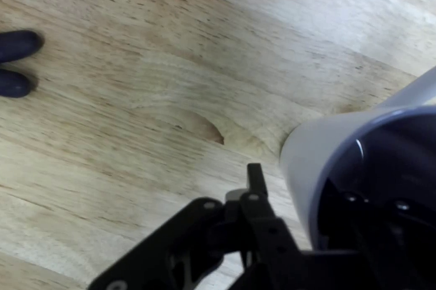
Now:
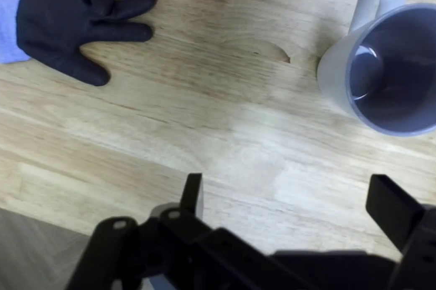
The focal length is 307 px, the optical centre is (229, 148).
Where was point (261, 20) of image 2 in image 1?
[188, 85]
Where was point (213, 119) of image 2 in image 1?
[116, 209]
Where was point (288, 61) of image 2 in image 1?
[220, 142]
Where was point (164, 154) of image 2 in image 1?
[43, 251]
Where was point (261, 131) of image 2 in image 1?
hidden
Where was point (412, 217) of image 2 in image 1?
on the gripper
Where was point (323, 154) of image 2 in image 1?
hidden
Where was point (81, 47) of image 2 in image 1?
out of view
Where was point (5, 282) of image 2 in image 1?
out of view
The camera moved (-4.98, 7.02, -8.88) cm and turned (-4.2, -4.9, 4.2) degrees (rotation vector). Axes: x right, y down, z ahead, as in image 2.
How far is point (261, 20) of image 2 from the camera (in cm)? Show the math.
Same point in image 1: (188, 85)
Lens distortion: small
Without the rotation = (188, 85) rotated by (4.2, 4.9, -4.2) degrees = (209, 64)
Disparity in x = 209 - 261 = -52 px
Pixels from centre = 209 - 229 = -20 px
Depth = (focal length × move right - pixels from centre × move ahead) / disparity = (307 × (-4.98) - (-20) × (-8.88)) / (-52) = (-1528.86 - 177.6) / (-52) = -1706.46 / (-52) = 32.8 cm
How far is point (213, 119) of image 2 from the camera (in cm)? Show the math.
Same point in image 1: (116, 209)
Lens distortion: small
Without the rotation = (116, 209) rotated by (4.2, 4.9, -4.2) degrees = (150, 191)
Disparity in y = 191 - 119 = 72 px
Pixels from centre = 191 - 148 = 43 px
Depth = (focal length × move down - pixels from centre × move ahead) / disparity = (307 × 7.02 - 43 × (-8.88)) / 72 = (2155.14 - (-381.84)) / 72 = 2536.98 / 72 = 35.2 cm
